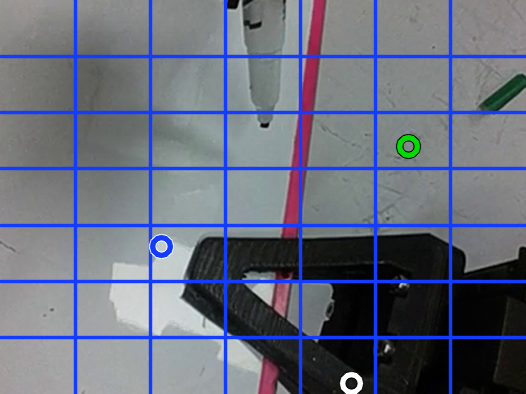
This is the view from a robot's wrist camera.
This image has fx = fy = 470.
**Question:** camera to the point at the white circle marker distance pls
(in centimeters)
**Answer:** 13.1 cm

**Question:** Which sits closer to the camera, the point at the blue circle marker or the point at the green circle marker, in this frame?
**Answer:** the point at the blue circle marker

